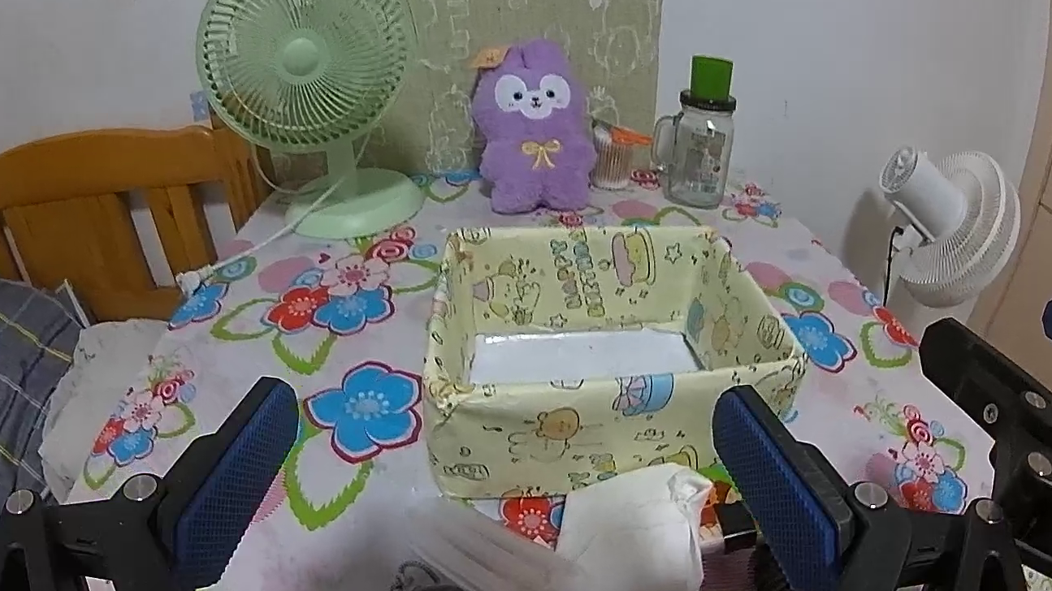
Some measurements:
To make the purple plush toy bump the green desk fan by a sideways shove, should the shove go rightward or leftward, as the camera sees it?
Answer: Leftward
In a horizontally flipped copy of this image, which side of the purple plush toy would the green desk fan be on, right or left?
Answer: Right
